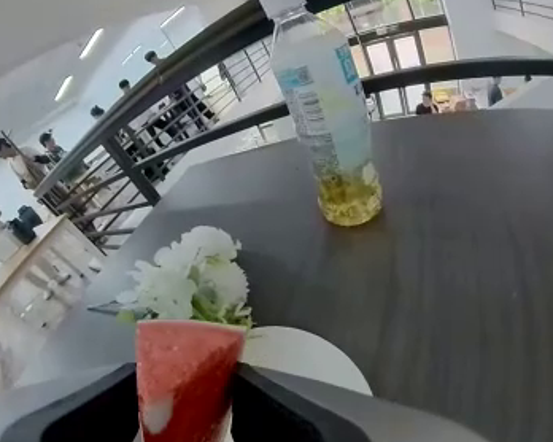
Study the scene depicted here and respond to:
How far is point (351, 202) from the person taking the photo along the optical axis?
0.236 metres

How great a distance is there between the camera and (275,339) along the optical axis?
6.81 inches

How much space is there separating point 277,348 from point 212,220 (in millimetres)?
236

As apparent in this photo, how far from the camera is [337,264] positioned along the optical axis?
224mm

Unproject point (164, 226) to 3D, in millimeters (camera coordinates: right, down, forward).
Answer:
(-202, 7, 406)

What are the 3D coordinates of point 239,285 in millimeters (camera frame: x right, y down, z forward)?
(-32, 58, 212)

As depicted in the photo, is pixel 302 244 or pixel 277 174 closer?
pixel 302 244

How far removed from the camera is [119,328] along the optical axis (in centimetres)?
24.2

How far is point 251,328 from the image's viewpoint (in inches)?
7.83

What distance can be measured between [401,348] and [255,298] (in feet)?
0.420

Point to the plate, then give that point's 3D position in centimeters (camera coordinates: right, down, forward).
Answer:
(323,358), at (3.6, 9.0, 15.4)

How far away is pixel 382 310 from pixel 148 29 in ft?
19.999

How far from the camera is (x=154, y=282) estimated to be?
0.167 meters

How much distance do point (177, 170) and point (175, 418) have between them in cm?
338.9

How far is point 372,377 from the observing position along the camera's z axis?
14.3 centimetres

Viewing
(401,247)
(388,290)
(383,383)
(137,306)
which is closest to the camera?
(383,383)

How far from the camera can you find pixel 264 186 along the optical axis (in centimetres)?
37.7

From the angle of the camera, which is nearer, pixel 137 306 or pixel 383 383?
pixel 383 383
